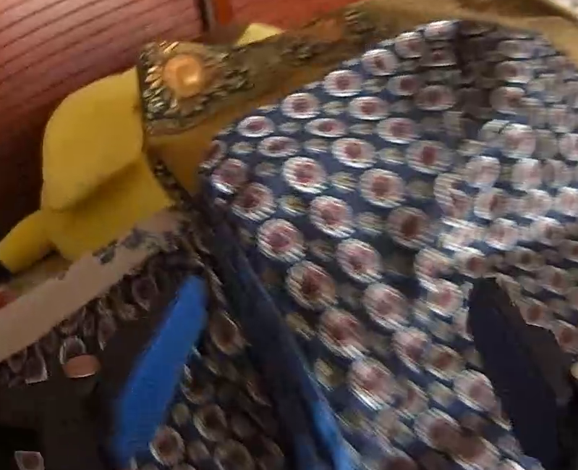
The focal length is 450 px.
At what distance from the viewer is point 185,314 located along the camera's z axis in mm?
104

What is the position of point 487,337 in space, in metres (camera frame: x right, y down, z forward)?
(0.045, 0.025, 0.095)

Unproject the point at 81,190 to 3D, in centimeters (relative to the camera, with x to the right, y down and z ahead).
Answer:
(-19.5, -3.5, 38.4)

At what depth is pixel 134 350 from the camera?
84mm

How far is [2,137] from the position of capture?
1.977 feet

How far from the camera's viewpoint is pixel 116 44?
64.4 centimetres

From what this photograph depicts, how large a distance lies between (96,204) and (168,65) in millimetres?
220

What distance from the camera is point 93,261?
20.5 cm

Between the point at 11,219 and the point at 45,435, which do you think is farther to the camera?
the point at 11,219

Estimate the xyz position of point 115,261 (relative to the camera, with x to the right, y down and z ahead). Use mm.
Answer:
(-84, 15, 203)

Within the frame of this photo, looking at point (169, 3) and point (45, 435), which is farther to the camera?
point (169, 3)

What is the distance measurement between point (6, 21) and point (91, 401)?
2.180 ft

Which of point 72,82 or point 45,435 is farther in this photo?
point 72,82

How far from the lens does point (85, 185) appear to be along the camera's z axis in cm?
38.4

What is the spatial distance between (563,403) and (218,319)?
13.3 cm

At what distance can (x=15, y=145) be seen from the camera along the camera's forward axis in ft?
2.06

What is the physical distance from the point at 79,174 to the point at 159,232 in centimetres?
22.0

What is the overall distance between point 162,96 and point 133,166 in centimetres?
21.7

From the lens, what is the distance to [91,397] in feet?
0.23

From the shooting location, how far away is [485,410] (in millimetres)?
134

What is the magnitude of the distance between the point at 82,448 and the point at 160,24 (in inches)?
29.33
